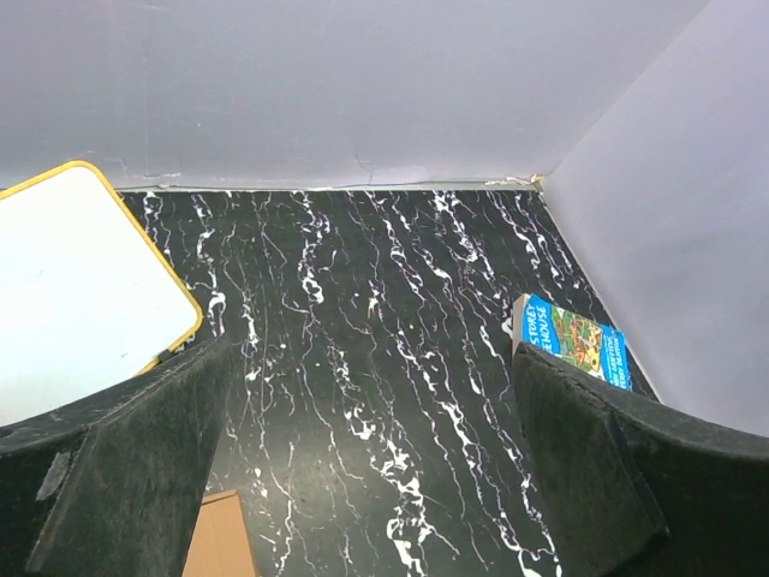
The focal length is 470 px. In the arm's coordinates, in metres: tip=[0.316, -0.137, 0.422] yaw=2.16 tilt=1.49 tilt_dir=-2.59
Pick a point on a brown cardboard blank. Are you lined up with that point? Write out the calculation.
Brown cardboard blank: pixel (220, 547)
Spot straight below the gripper: (223, 526)
Error right in the image ≈ 0.001 m
Error up in the image ≈ -0.017 m
Image right, in the arm's axes = (cos(yaw), sin(yaw)) = (cos(2.16), sin(2.16)) = (-0.556, 0.831)
Image up, in the arm's axes = (-sin(yaw), cos(yaw)) = (-0.831, -0.556)
Move = error right × image right + error up × image up = 0.001 × (-0.556, 0.831) + (-0.017) × (-0.831, -0.556) = (0.014, 0.010) m
Goal = tip + move = (0.316, -0.137) + (0.014, 0.010) = (0.330, -0.127) m
Length of the move = √(0.014² + 0.010²) = 0.017 m
Lined up (within 0.02 m)? 0.017 < 0.02, so yes
